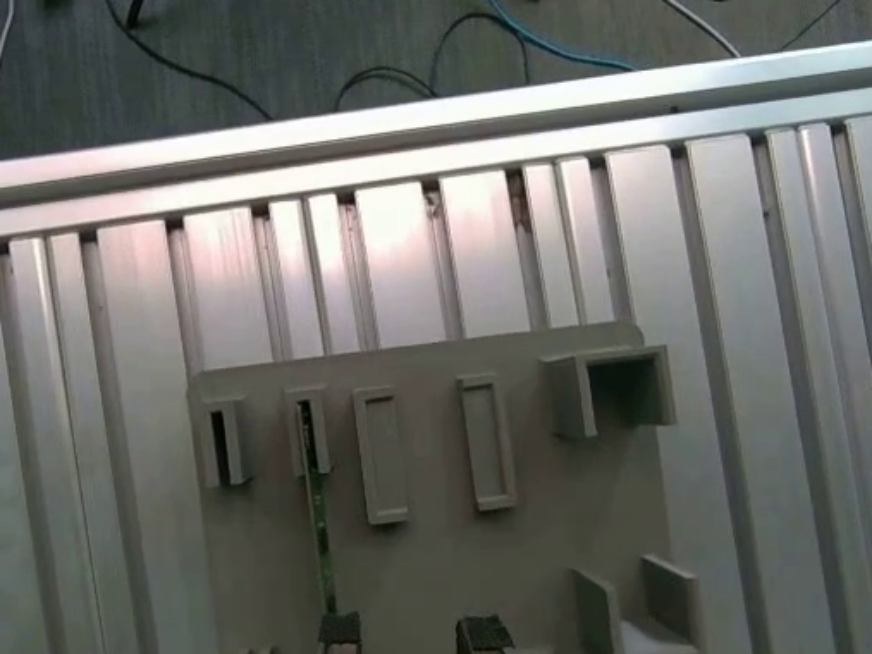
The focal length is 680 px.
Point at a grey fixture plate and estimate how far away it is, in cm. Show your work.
Pixel: (582, 506)
Edge pixels: (215, 594), (668, 531)
Span in pixels = √((668 - 215)² + (594 - 531)²) = 457 px
True span ≈ 20.5 cm
Depth = focal length × true span / span in pixels = 680 × 20.5 / 457 = 30.5 cm
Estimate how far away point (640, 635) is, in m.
0.284
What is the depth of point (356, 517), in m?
0.301
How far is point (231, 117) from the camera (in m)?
1.153
